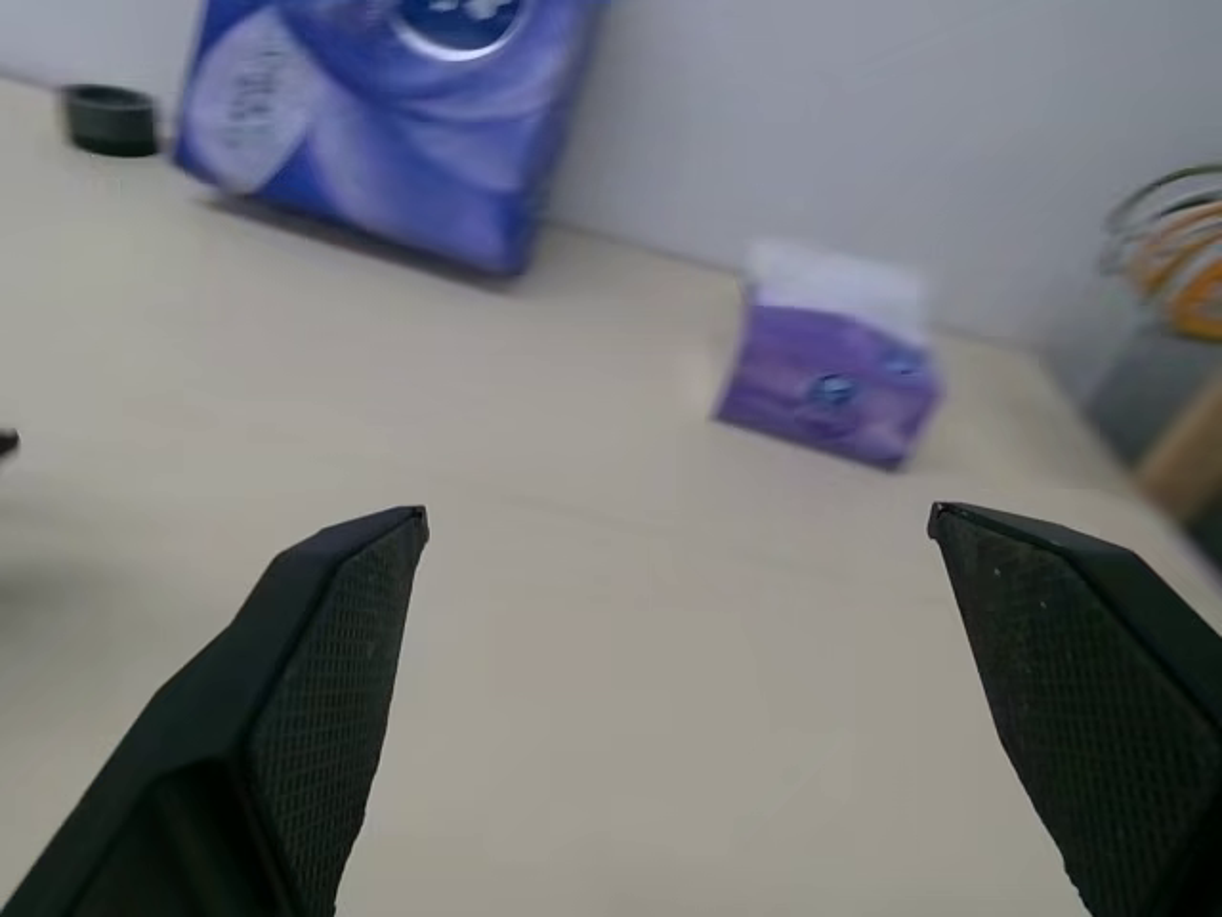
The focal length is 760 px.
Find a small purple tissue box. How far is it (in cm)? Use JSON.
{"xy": [821, 381], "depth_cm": 42.9}
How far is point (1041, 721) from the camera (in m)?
0.08
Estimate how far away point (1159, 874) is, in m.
0.06
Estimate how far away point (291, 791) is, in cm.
6.3
